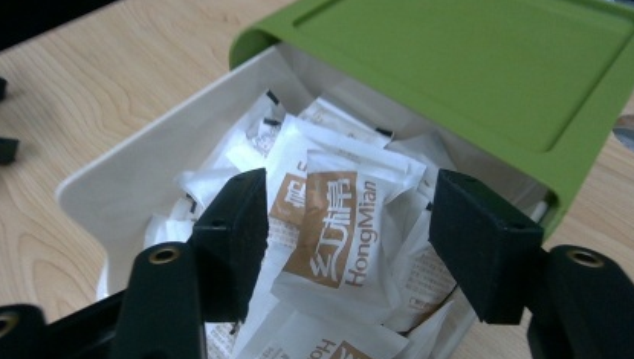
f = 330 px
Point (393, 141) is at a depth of 6 inches.
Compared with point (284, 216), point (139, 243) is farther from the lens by 1 inch.
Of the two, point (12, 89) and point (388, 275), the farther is point (12, 89).
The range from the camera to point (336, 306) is 5 inches.
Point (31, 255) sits 9 inches from the camera.
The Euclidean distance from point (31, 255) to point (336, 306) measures 9 inches.
